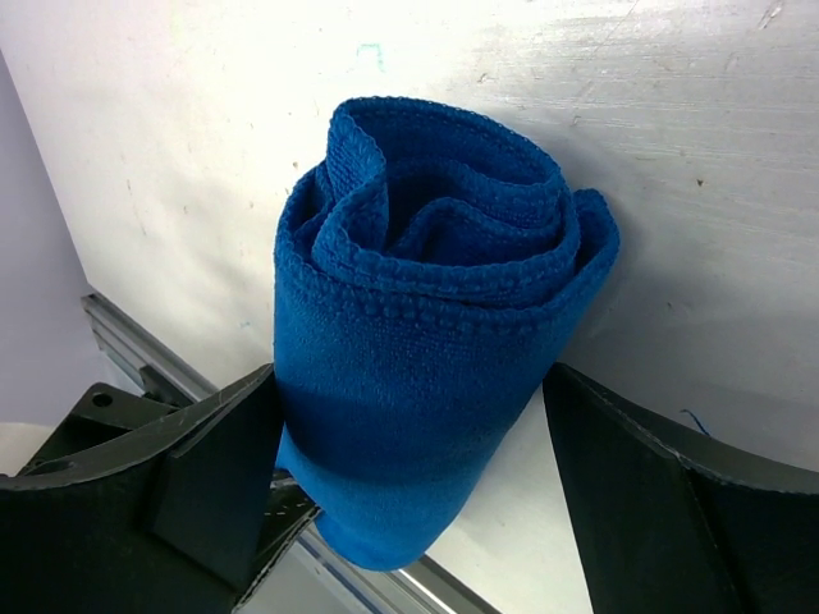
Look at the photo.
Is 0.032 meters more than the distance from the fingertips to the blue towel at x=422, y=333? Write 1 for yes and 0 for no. 0
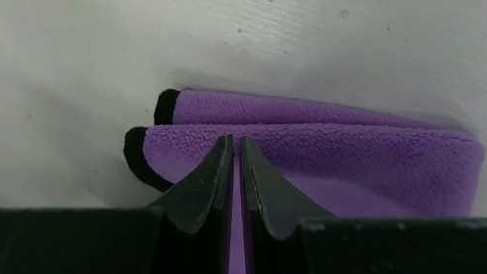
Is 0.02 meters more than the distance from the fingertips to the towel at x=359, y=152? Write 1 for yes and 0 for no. 0
